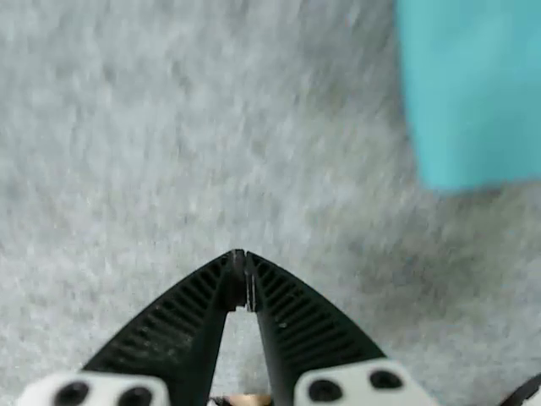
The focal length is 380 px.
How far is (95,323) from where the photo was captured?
228 millimetres

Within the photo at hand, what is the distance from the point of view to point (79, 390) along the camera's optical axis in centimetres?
7.3

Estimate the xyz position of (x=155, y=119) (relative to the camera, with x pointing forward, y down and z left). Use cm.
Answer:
(17.2, -3.6, 4.7)

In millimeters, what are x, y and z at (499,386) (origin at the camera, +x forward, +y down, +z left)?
(247, 120, -154)

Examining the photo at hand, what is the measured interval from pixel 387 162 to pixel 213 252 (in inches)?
3.90

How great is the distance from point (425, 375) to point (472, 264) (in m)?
0.09

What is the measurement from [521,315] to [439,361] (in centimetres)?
5.5

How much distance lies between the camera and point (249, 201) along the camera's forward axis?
191mm

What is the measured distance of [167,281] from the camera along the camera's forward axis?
0.700 feet

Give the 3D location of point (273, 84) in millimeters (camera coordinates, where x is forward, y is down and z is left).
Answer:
(165, -49, -6)

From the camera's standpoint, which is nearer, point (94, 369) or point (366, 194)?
point (94, 369)

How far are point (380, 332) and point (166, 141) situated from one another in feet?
0.54

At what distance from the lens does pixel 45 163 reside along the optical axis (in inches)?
7.19

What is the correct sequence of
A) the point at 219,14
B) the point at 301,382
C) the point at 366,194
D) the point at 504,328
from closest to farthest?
1. the point at 301,382
2. the point at 219,14
3. the point at 366,194
4. the point at 504,328

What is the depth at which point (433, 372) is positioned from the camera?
0.796ft

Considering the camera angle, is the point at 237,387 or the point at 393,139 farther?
the point at 237,387

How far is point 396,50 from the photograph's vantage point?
159 mm

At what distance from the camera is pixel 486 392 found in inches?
9.82

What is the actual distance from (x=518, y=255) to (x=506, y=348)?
0.07m

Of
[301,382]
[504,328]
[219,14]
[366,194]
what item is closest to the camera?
[301,382]

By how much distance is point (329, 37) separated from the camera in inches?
6.17

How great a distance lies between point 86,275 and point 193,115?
0.11m

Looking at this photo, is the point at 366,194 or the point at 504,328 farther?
the point at 504,328
